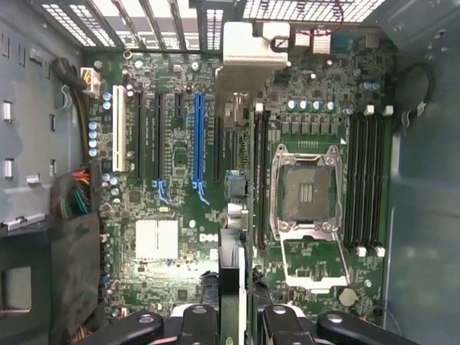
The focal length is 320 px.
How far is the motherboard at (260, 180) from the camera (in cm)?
34.0
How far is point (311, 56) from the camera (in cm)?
32.3
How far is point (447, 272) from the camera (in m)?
0.254
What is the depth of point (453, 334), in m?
0.242
